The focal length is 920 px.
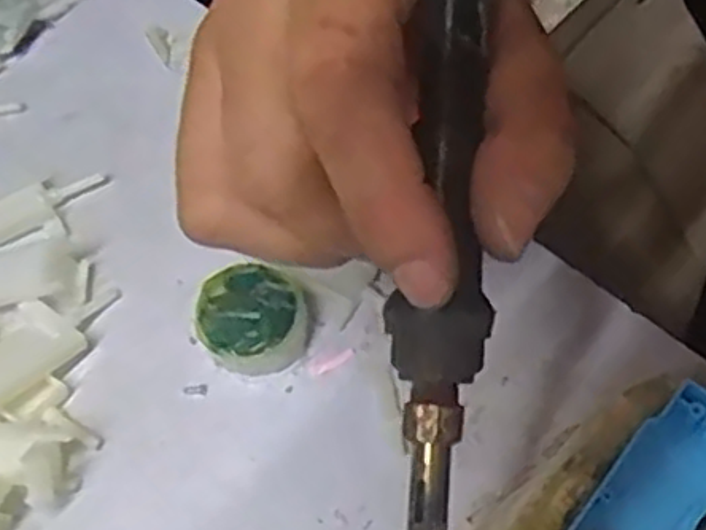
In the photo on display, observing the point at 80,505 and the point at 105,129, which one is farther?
the point at 105,129

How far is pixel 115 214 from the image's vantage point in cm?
33.9

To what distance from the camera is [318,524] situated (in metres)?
0.272

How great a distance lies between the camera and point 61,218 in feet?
1.098

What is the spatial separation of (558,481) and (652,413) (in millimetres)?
34

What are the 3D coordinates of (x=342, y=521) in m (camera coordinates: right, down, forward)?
(-0.002, 0.076, 0.272)

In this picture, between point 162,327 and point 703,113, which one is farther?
point 703,113

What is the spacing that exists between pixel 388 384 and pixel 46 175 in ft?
0.479

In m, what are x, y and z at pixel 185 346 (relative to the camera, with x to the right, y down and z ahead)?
(-0.052, 0.027, 0.307)

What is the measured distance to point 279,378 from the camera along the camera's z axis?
297 mm

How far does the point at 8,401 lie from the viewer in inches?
11.45

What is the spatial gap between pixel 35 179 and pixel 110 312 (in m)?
0.061

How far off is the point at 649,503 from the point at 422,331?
9.0 cm

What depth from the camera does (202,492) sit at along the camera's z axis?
28.2 centimetres

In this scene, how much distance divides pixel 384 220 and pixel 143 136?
0.670ft

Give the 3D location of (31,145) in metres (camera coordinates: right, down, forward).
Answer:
(-0.113, -0.042, 0.356)

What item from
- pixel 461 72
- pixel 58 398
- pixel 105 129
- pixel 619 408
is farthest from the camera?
pixel 105 129

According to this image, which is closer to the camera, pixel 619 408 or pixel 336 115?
pixel 336 115

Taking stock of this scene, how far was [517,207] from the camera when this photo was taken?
0.600ft

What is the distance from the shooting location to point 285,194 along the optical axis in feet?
0.621

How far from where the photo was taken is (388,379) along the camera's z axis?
0.292 meters

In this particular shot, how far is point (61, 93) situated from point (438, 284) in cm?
23.4

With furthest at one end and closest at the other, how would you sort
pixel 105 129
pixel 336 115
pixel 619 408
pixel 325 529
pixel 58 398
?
pixel 105 129 > pixel 58 398 > pixel 325 529 > pixel 619 408 > pixel 336 115
